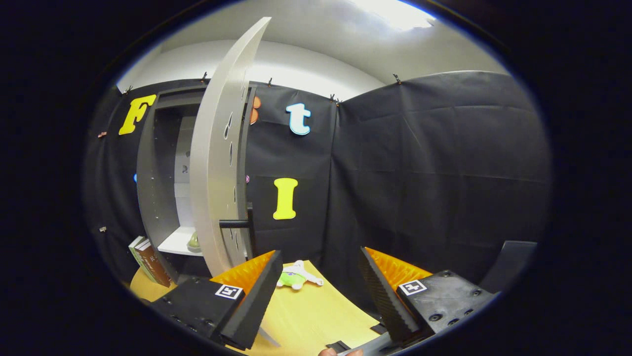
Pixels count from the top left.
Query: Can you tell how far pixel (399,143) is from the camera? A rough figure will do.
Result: 0.79 m
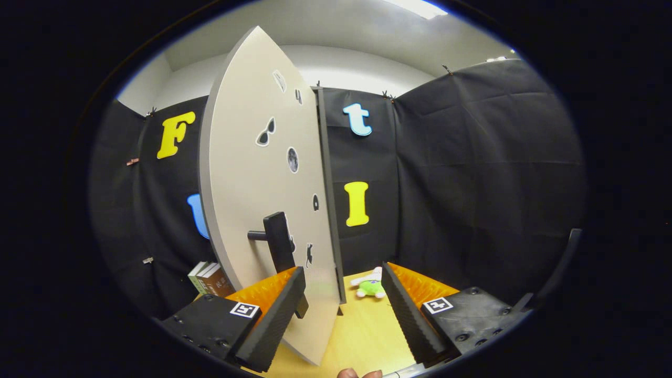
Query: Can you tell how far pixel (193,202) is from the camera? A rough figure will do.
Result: 0.65 m
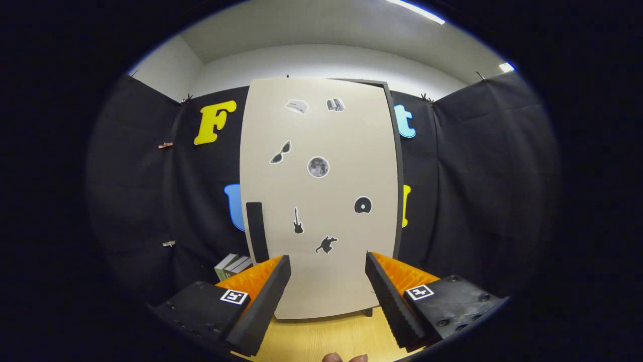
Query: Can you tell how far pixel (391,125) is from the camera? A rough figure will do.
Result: 0.35 m
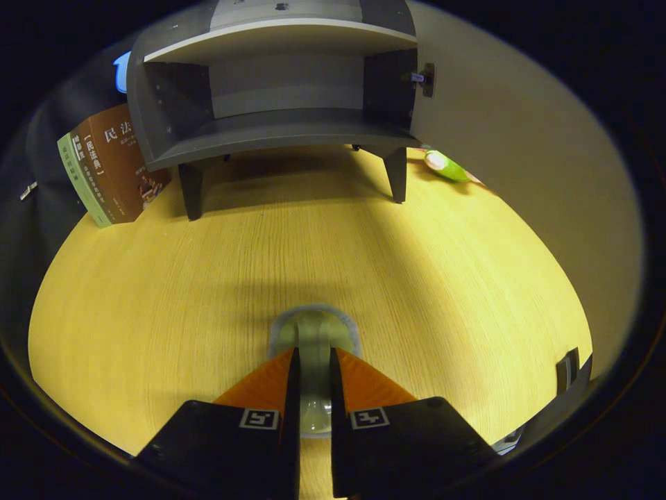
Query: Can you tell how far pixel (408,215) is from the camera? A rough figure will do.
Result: 0.35 m
